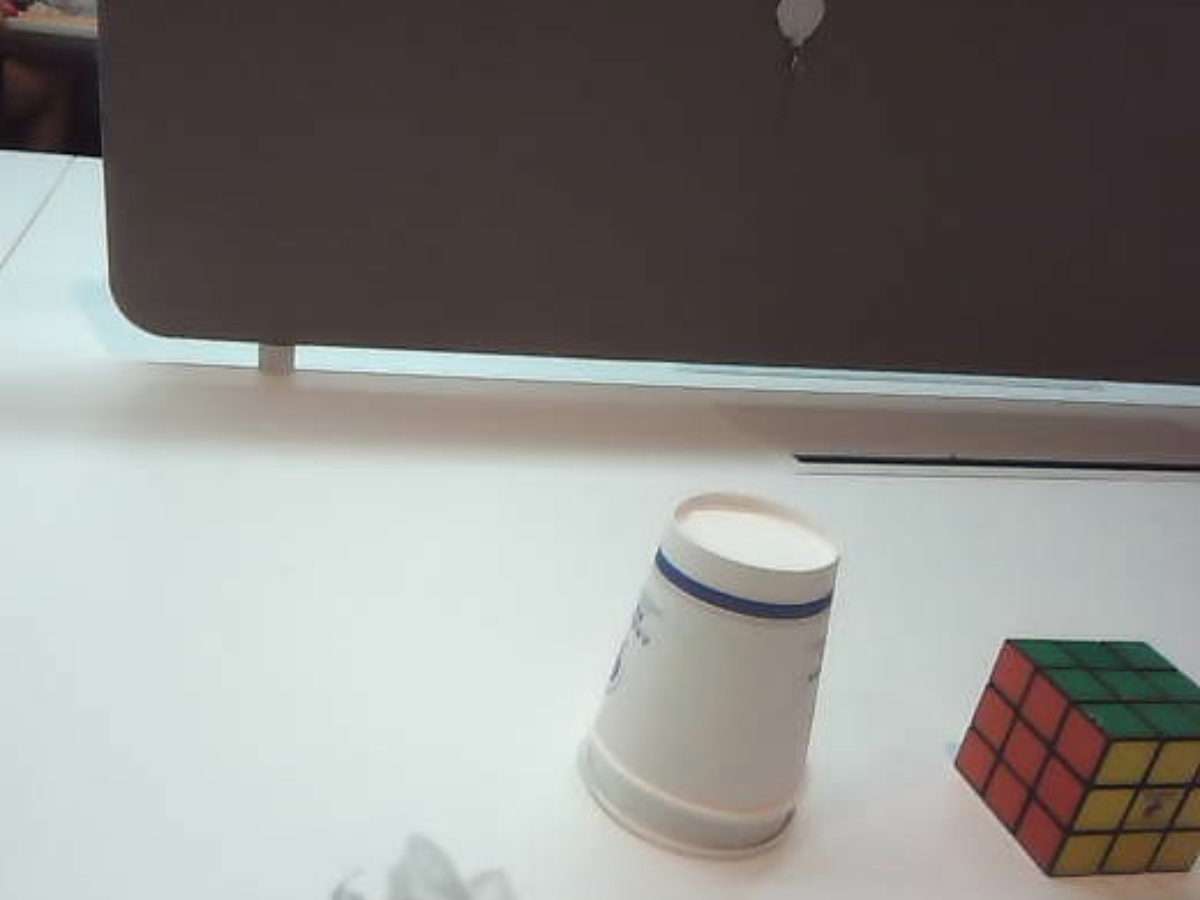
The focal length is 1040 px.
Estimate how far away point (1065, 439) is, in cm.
76.2
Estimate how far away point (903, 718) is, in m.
0.419
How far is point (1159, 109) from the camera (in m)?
0.721
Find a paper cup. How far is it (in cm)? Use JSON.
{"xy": [716, 675], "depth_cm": 31.3}
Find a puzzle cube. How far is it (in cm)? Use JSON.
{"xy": [1090, 758], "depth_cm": 32.8}
